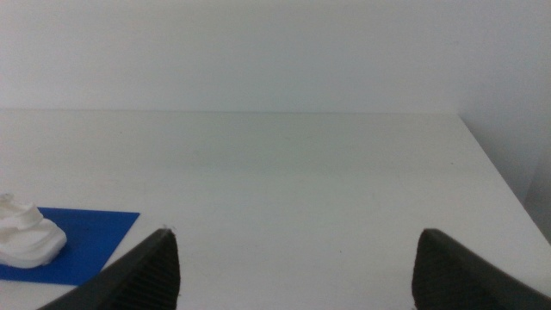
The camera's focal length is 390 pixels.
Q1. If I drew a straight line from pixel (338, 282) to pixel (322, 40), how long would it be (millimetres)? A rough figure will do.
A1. 384 millimetres

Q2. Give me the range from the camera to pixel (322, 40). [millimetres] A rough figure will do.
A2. 585 millimetres

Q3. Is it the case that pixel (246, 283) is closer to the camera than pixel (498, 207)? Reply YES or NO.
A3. YES

